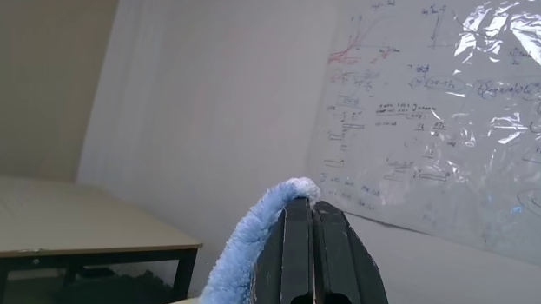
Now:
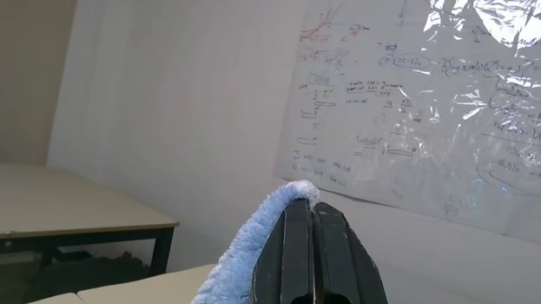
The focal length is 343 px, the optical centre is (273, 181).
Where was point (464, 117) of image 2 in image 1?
[502, 141]
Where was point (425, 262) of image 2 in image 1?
[461, 294]
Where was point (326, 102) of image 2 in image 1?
[355, 124]
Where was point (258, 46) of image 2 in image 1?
[285, 68]
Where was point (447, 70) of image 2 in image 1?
[483, 93]
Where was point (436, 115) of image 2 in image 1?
[471, 138]
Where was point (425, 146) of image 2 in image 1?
[460, 171]
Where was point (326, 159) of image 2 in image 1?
[353, 182]
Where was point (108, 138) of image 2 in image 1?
[135, 157]
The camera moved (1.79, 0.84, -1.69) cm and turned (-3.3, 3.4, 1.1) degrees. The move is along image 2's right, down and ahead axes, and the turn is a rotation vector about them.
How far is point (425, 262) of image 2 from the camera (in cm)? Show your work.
In image 1: (461, 294)
Lens distortion: small
Without the rotation = (461, 294) rotated by (3.3, -3.4, -1.1) degrees = (434, 266)
Shift in x = 434 − 425 = 9 px, too small to triangulate
Estimated depth ≈ 87.1 cm
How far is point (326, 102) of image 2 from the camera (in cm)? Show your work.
In image 1: (355, 124)
Lens distortion: small
Without the rotation = (355, 124) rotated by (3.3, -3.4, -1.1) degrees = (333, 103)
Shift in x = 333 − 326 = 7 px, too small to triangulate
Estimated depth ≈ 104.3 cm
